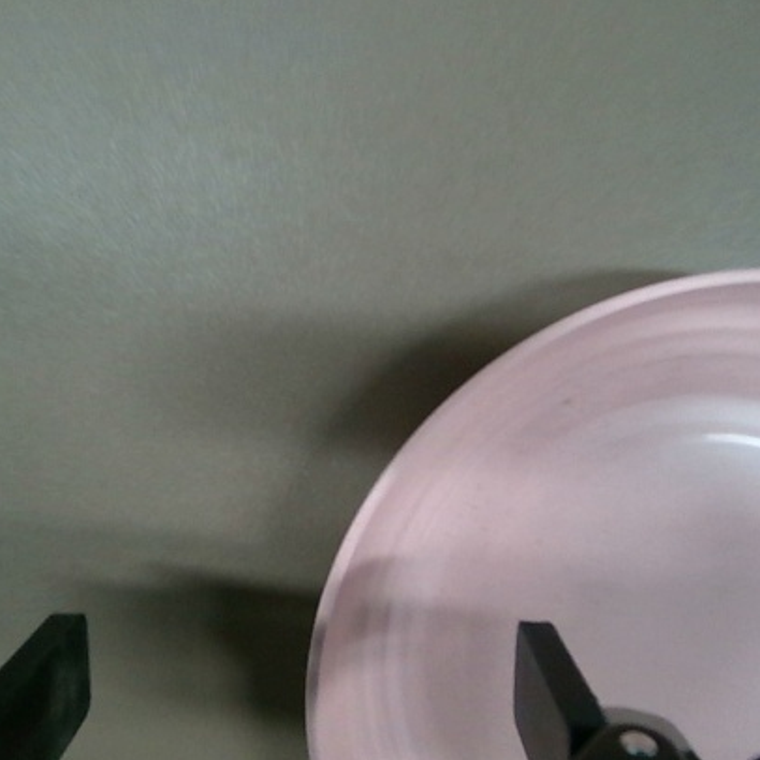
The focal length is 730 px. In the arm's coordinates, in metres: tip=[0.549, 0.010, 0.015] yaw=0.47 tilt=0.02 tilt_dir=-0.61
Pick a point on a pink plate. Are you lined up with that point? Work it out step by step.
Pink plate: pixel (689, 480)
Where the gripper would land: (304, 643)
Error right in the picture ≈ 0.095 m
Error up in the picture ≈ 0.036 m
Picture right, in the arm's axes = (cos(yaw), sin(yaw)) = (cos(0.47), sin(0.47)) = (0.892, 0.453)
Picture up, in the arm's axes = (-sin(yaw), cos(yaw)) = (-0.453, 0.892)
Move = error right × picture right + error up × picture up = 0.095 × (0.892, 0.453) + 0.036 × (-0.453, 0.892) = (0.068, 0.075) m
Target = tip + move = (0.549, 0.010) + (0.068, 0.075) = (0.617, 0.085) m
Length of the move = √(0.068² + 0.075²) = 0.101 m
Lined up (within 0.02 m)? 0.101 ≥ 0.02, so no
